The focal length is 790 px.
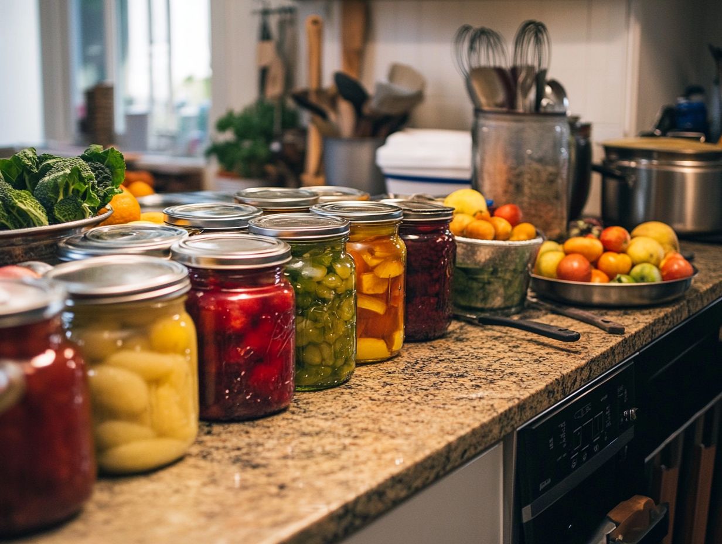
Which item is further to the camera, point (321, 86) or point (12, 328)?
point (321, 86)

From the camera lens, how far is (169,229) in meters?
0.91

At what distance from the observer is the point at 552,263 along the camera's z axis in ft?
4.56

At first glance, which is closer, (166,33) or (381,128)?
(381,128)

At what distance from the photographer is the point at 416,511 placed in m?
0.77

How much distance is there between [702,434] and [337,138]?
51.1 inches

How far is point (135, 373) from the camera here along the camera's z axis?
26.1 inches

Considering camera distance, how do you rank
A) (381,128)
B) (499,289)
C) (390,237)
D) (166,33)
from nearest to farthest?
(390,237), (499,289), (381,128), (166,33)

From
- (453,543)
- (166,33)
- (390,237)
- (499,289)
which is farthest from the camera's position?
(166,33)

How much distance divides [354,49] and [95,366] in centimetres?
214

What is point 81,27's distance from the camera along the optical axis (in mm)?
4637

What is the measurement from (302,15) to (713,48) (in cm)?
138

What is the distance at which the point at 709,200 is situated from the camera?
72.5 inches

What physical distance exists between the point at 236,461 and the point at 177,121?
3.85 m

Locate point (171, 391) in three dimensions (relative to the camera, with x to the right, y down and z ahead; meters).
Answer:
(-0.17, 0.10, 0.69)

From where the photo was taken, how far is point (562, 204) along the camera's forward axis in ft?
5.23

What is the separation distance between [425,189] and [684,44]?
1.02 meters

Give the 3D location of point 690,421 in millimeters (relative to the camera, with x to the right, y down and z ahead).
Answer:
(636, 288, 1519)

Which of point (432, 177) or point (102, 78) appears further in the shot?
point (102, 78)

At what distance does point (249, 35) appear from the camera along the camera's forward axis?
122 inches

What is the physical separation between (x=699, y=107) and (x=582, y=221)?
0.75m

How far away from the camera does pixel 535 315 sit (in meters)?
1.30

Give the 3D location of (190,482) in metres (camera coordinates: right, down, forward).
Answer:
(-0.15, 0.18, 0.68)
